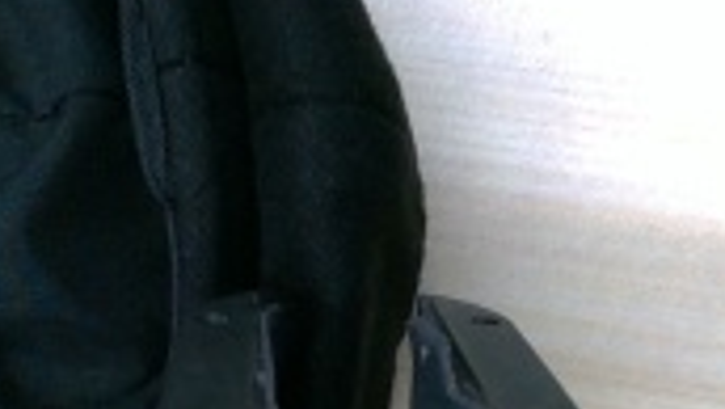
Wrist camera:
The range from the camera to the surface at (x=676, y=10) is seventeen centimetres.
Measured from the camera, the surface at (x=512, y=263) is seventeen centimetres away.
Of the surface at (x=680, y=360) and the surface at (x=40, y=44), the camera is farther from the surface at (x=680, y=360).
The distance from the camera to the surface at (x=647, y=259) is sixteen centimetres.
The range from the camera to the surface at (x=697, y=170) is sixteen centimetres.
